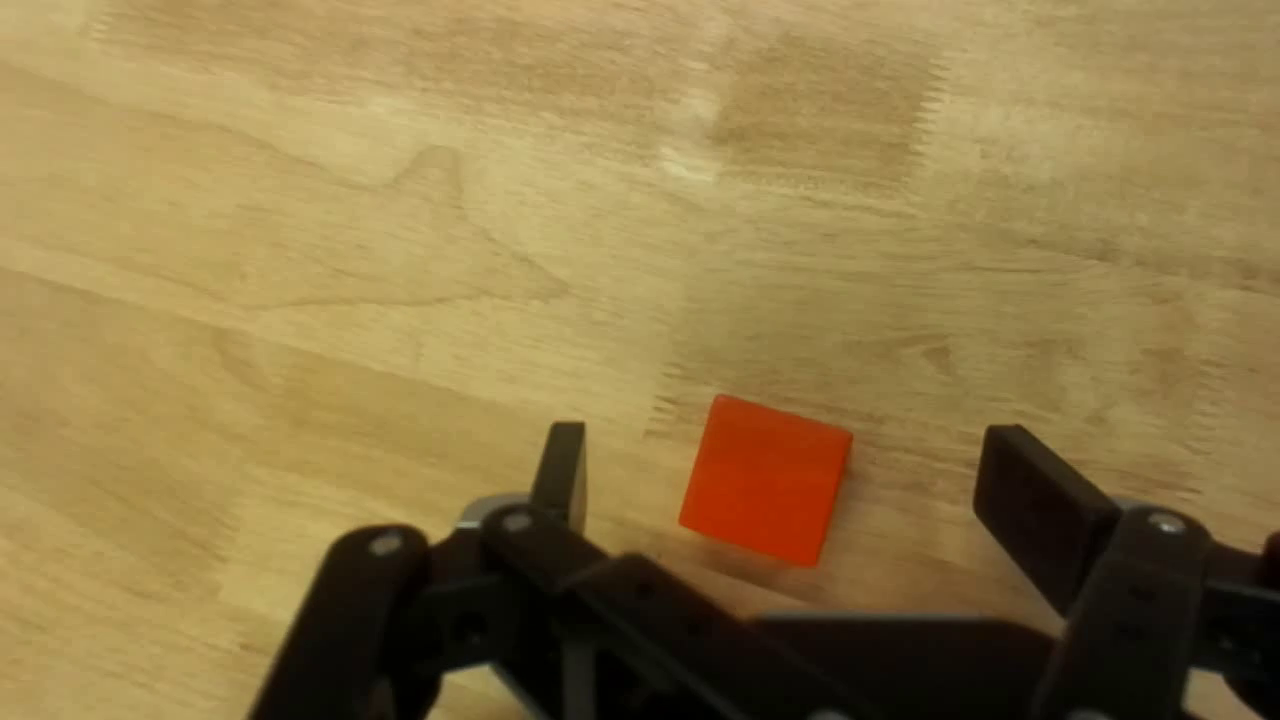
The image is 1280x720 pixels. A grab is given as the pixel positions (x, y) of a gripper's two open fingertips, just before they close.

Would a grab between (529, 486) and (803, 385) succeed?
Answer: No

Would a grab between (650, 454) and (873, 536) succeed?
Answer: Yes

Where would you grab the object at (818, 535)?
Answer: [[661, 447], [872, 509]]

